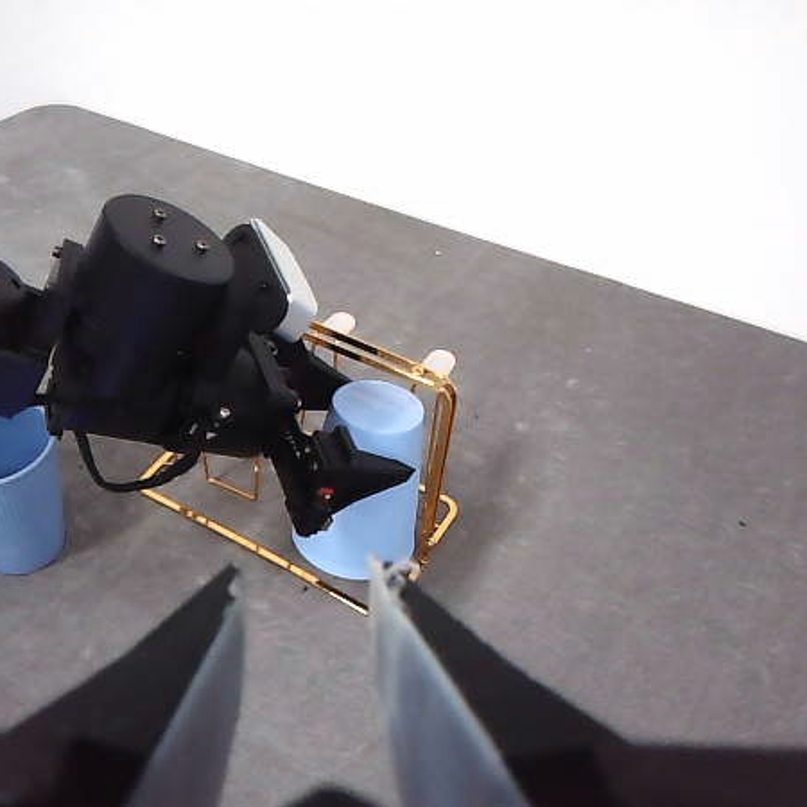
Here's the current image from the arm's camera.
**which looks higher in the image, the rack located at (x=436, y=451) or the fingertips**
The rack located at (x=436, y=451) is higher in the image.

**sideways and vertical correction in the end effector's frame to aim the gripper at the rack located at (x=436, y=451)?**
Move 76 mm right and 131 mm down.

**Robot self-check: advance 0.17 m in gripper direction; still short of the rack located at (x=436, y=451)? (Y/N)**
Y

